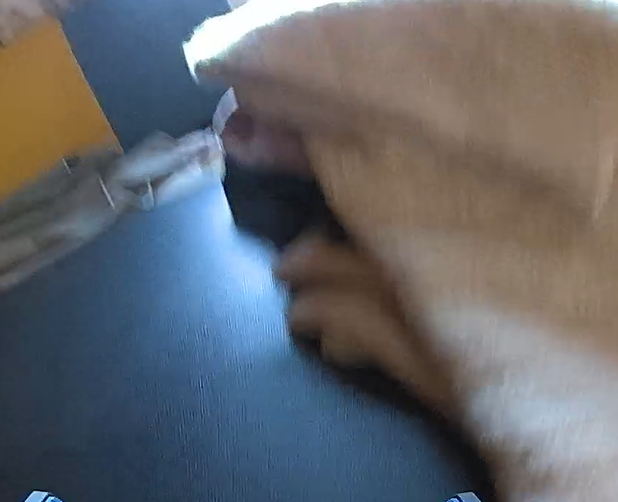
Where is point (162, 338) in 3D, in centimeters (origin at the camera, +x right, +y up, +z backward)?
(-10.2, -6.0, -29.6)

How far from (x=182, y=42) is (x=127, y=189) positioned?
41.6cm

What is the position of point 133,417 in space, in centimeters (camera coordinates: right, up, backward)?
(-10.7, -10.0, -24.3)

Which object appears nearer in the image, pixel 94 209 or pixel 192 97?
pixel 94 209

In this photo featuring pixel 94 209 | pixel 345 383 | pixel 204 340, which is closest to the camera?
pixel 345 383

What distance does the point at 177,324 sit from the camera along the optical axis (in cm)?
30.3

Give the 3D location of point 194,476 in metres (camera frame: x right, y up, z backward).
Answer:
(-0.058, -0.114, -0.201)

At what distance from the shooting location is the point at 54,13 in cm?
81.4

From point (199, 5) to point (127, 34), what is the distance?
175 mm

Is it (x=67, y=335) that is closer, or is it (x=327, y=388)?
(x=327, y=388)

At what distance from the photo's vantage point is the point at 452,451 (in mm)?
180

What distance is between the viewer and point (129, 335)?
1.014 feet

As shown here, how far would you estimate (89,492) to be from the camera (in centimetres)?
20.4

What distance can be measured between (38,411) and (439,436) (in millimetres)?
276

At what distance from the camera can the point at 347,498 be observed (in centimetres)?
17.3

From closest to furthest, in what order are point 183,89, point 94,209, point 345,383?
point 345,383
point 94,209
point 183,89

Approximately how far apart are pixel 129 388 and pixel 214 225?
0.584 ft

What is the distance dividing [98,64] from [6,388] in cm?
80.0

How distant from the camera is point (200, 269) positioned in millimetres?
350

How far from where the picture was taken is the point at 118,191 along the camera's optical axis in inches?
28.92

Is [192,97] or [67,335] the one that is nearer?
[67,335]

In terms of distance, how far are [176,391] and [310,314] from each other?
0.094 m

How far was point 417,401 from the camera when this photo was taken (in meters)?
0.207
